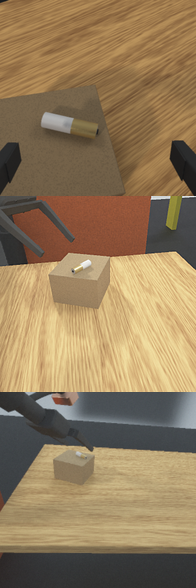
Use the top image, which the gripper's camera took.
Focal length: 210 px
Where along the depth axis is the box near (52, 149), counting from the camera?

approximately 186 millimetres

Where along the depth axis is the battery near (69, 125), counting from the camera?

approximately 184 millimetres

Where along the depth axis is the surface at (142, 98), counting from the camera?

approximately 314 millimetres

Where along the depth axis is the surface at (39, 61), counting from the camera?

approximately 336 millimetres

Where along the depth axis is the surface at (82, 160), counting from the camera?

approximately 183 millimetres

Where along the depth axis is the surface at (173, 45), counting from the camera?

approximately 379 millimetres

